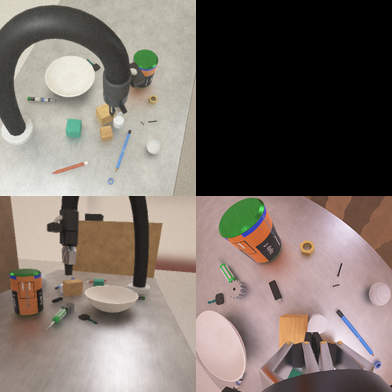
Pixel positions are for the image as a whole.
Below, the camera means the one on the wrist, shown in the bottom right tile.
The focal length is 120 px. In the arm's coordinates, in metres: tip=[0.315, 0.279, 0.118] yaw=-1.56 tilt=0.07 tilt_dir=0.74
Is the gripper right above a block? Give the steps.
Block: at (293, 328)
Spot straight below the gripper: (310, 329)
Error right in the image: about -0.026 m
Error up in the image: about 0.011 m
Image right, in the arm's axes = (cos(yaw), sin(yaw)) = (cos(-1.56), sin(-1.56)) = (0.011, -1.000)
Image up, in the arm's axes = (-sin(yaw), cos(yaw)) = (1.000, 0.011)
Move = error right * image right + error up * image up = -0.026 * (0.011, -1.000) + 0.011 * (1.000, 0.011) = (0.011, 0.026) m
Target = tip + move = (0.315, 0.279) + (0.011, 0.026) = (0.326, 0.305) m
Length of the move = sqrt(0.011^2 + 0.026^2) = 0.028 m
Lined up (within 0.02 m)? 0.028 >= 0.02, so no
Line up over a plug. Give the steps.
Plug: at (275, 291)
Spot straight below the gripper: (310, 329)
Error right in the image: about -0.063 m
Error up in the image: about 0.067 m
Image right, in the arm's axes = (cos(yaw), sin(yaw)) = (cos(-1.56), sin(-1.56)) = (0.011, -1.000)
Image up, in the arm's axes = (-sin(yaw), cos(yaw)) = (1.000, 0.011)
Move = error right * image right + error up * image up = -0.063 * (0.011, -1.000) + 0.067 * (1.000, 0.011) = (0.066, 0.064) m
Target = tip + move = (0.315, 0.279) + (0.066, 0.064) = (0.381, 0.343) m
Length of the move = sqrt(0.066^2 + 0.064^2) = 0.092 m
Lined up already (within 0.02 m)? 0.092 >= 0.02, so no
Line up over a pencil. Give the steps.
Pencil: at (355, 332)
Spot straight below the gripper: (310, 329)
Error right in the image: about 0.081 m
Error up in the image: about -0.007 m
Image right, in the arm's axes = (cos(yaw), sin(yaw)) = (cos(-1.56), sin(-1.56)) = (0.011, -1.000)
Image up, in the arm's axes = (-sin(yaw), cos(yaw)) = (1.000, 0.011)
Move = error right * image right + error up * image up = 0.081 * (0.011, -1.000) + (-0.007) * (1.000, 0.011) = (-0.006, -0.081) m
Target = tip + move = (0.315, 0.279) + (-0.006, -0.081) = (0.309, 0.198) m
Length of the move = sqrt((-0.006)^2 + (-0.081)^2) = 0.081 m
Lined up already (within 0.02 m)? 0.081 >= 0.02, so no
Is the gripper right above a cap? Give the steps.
Cap: at (317, 323)
Spot straight below the gripper: (310, 329)
Error right in the image: about 0.010 m
Error up in the image: about 0.015 m
Image right, in the arm's axes = (cos(yaw), sin(yaw)) = (cos(-1.56), sin(-1.56)) = (0.011, -1.000)
Image up, in the arm's axes = (-sin(yaw), cos(yaw)) = (1.000, 0.011)
Move = error right * image right + error up * image up = 0.010 * (0.011, -1.000) + 0.015 * (1.000, 0.011) = (0.015, -0.010) m
Target = tip + move = (0.315, 0.279) + (0.015, -0.010) = (0.330, 0.269) m
Length of the move = sqrt(0.015^2 + (-0.010)^2) = 0.018 m
Lined up (within 0.02 m)? 0.018 < 0.02, so yes
